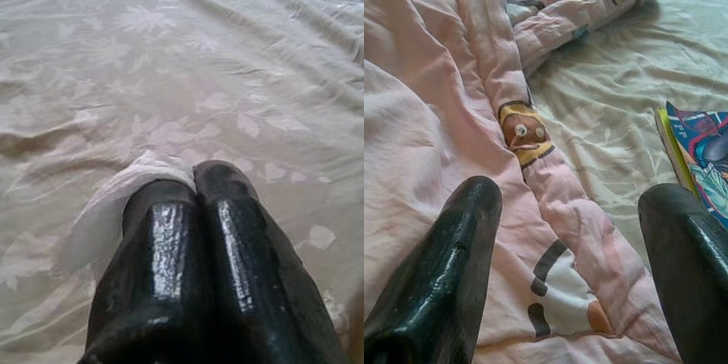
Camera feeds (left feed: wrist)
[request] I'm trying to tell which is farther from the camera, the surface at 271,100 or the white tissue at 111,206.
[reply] Looks like the surface at 271,100.
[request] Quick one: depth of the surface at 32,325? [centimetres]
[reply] 27.1 centimetres or so.
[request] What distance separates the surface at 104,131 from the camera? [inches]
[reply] It's about 16.7 inches away.
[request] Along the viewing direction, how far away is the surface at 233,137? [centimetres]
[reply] Around 41.7 centimetres.
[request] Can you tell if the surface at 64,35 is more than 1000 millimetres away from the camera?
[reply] no
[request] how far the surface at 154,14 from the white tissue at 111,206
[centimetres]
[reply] Close to 58.1 centimetres.
